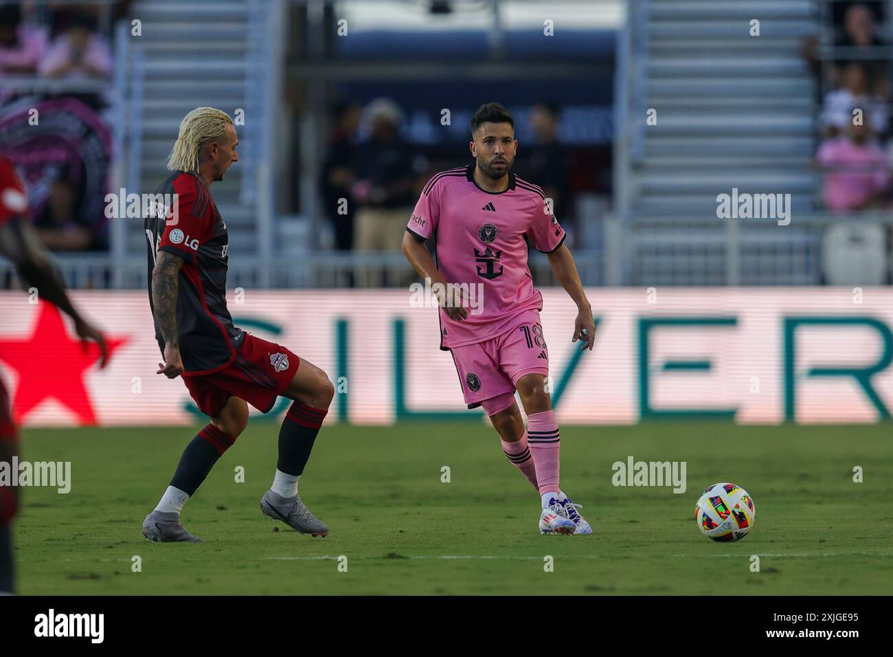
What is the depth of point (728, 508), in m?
7.86
